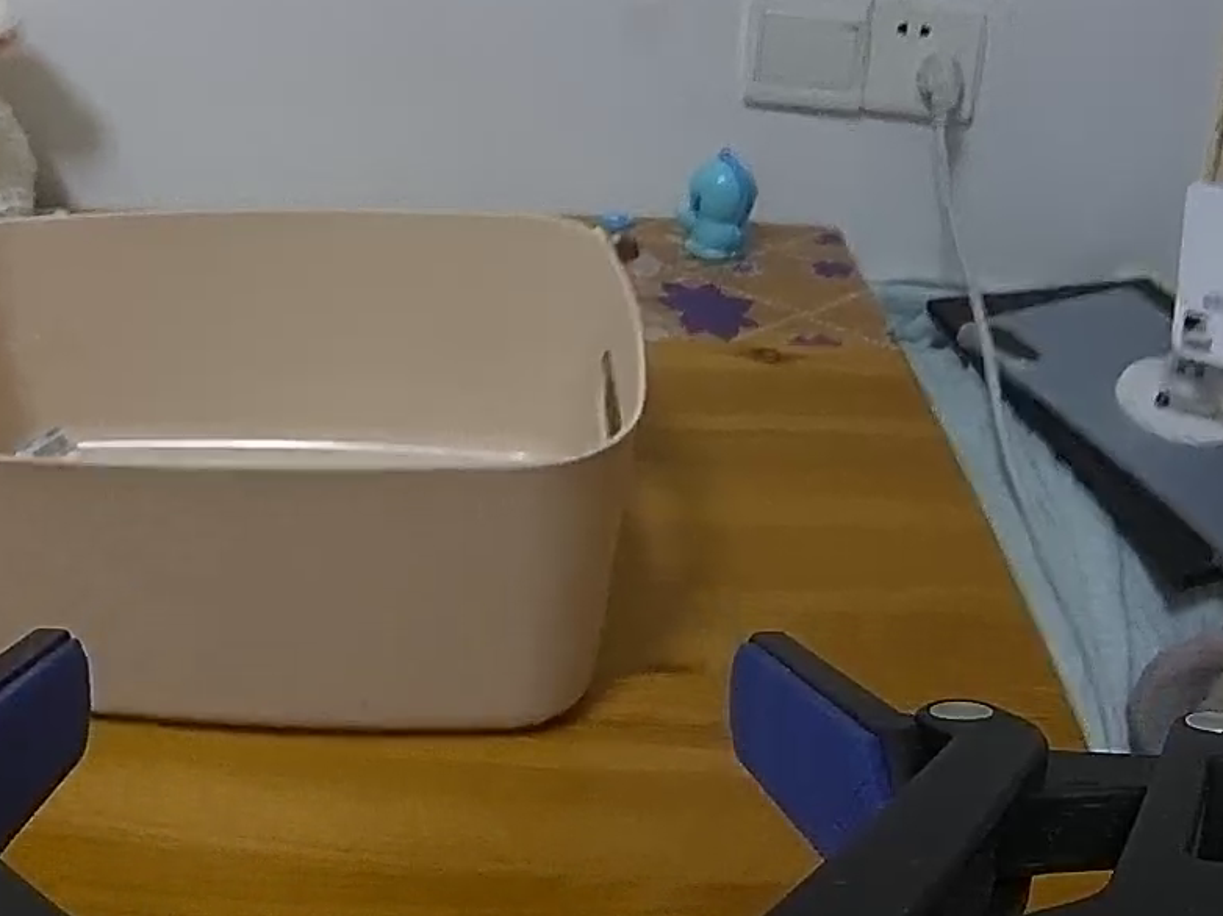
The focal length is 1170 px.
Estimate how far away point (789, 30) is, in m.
0.752
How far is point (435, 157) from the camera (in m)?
0.820
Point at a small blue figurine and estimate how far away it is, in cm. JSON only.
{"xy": [720, 208], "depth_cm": 73.4}
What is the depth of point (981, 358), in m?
0.716
